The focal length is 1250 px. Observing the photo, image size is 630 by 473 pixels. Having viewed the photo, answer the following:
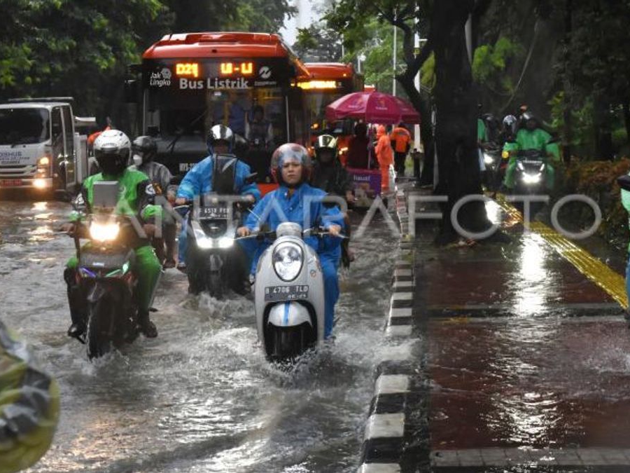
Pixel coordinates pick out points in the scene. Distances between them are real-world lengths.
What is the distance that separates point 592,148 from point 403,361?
1558cm

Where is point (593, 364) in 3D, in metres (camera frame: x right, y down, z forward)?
(1.78, 0.82, 7.97)

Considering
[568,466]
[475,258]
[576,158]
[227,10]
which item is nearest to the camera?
[568,466]

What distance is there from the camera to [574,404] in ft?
22.5

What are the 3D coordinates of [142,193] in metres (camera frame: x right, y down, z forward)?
(-1.24, -0.31, 9.03)

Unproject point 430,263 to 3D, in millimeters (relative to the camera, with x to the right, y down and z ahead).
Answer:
(1290, 306, 13978)

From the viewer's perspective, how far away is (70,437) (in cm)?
671

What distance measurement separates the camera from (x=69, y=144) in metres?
28.1

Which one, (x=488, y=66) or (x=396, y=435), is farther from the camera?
(x=488, y=66)

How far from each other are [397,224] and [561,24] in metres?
7.13

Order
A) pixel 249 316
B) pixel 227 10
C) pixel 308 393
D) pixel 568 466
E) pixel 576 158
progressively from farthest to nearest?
pixel 227 10 → pixel 576 158 → pixel 249 316 → pixel 308 393 → pixel 568 466

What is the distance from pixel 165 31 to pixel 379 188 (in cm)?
2212

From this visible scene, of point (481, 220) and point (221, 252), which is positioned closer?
point (221, 252)

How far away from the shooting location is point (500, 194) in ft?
84.0

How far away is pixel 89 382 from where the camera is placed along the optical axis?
8153mm

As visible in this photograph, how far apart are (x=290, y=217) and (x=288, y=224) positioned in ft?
1.45

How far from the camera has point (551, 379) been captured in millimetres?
7549

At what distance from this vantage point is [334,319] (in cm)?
897

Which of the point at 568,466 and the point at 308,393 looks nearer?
the point at 568,466

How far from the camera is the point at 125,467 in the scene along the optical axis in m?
6.10

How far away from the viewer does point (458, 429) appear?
634 cm

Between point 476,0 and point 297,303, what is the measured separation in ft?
37.6

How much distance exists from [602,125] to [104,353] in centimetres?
1335
